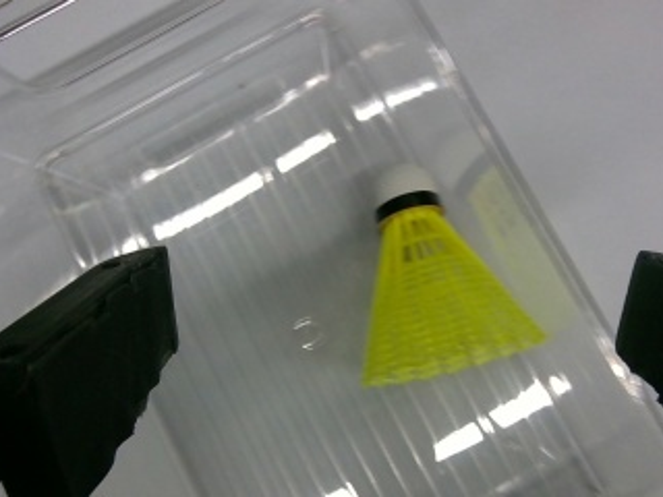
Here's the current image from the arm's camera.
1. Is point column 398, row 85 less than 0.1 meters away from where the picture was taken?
No.
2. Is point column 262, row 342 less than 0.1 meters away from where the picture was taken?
No.
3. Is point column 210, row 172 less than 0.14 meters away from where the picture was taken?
No.
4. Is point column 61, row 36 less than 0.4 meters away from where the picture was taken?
Yes.
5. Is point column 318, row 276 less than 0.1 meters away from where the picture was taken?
No.
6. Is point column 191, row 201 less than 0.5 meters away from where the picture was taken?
Yes.
